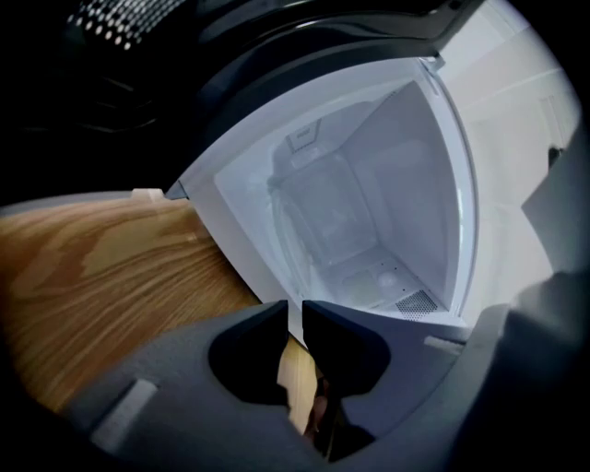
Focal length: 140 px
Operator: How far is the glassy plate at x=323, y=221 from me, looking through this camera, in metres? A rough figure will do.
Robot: 0.36 metres.
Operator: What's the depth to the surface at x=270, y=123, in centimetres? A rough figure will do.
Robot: 7 centimetres.
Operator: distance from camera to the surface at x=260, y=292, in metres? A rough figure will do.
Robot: 0.11 metres.
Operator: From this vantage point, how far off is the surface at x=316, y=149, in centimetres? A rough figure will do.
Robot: 28 centimetres.
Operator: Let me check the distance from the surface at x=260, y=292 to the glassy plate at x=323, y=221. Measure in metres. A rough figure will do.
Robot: 0.28 metres.
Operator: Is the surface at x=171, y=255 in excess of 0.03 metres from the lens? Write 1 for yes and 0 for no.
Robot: 1
